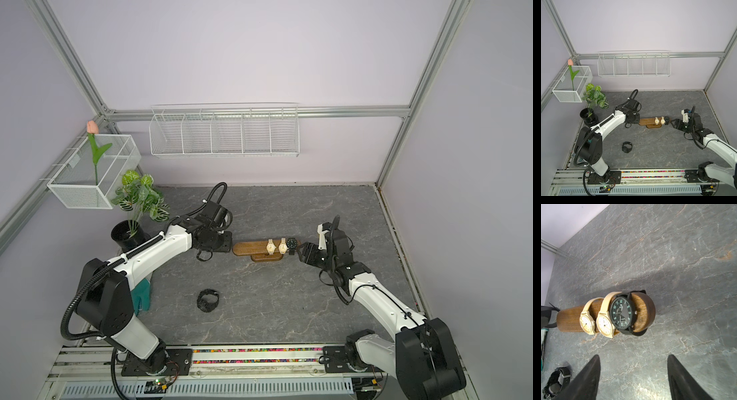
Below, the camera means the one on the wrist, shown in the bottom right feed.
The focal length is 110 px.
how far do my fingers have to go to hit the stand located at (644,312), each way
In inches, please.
Right: 0.5 in / up: 0.6 in / forward: 2.0 in.

